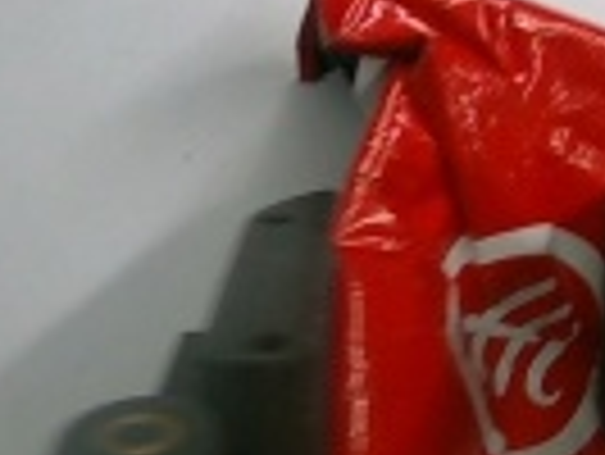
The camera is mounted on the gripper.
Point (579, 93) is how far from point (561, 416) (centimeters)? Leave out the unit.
3.1
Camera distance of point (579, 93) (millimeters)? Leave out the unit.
95
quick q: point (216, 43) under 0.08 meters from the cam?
no
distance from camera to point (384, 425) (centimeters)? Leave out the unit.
8.6
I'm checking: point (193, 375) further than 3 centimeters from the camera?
yes
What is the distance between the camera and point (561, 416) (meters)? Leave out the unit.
0.089
